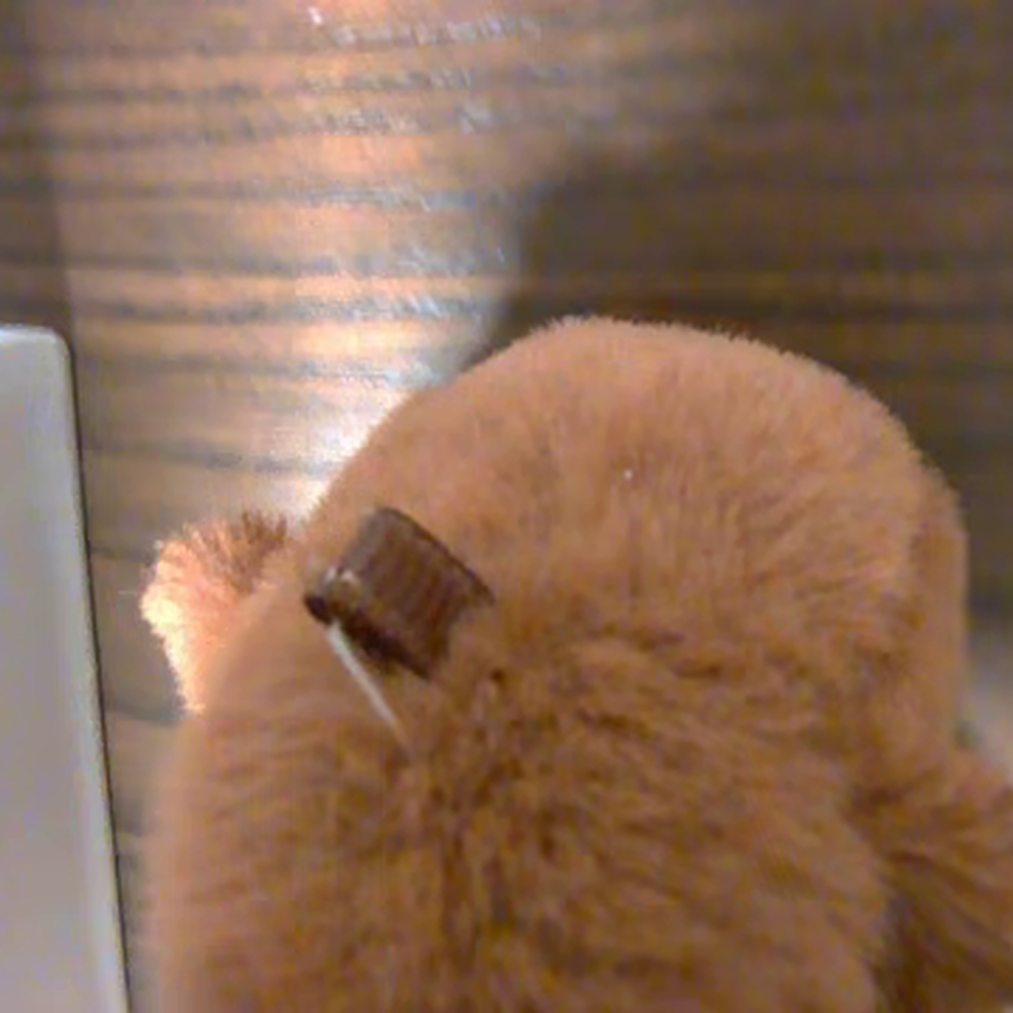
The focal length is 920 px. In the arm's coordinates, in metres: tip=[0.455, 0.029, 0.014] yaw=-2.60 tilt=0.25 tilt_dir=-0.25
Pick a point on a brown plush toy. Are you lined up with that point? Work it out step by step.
Brown plush toy: at (623, 704)
Where the gripper would land: (591, 720)
Gap right in the picture ≈ 0.010 m
Gap up in the picture ≈ 0.030 m
Picture right, in the arm's axes = (cos(yaw), sin(yaw)) = (cos(-2.60), sin(-2.60)) = (-0.857, -0.516)
Picture up, in the arm's axes = (-sin(yaw), cos(yaw)) = (0.516, -0.857)
Move = gap right · picture right + gap up · picture up = 0.010 · (-0.857, -0.516) + 0.030 · (0.516, -0.857) = (0.007, -0.031) m
New position = tip + move = (0.455, 0.029) + (0.007, -0.031) = (0.462, -0.002) m
Length of the move = √(0.007² + (-0.031)²) = 0.032 m
Lined up (within 0.02 m)? 0.032 ≥ 0.02, so no
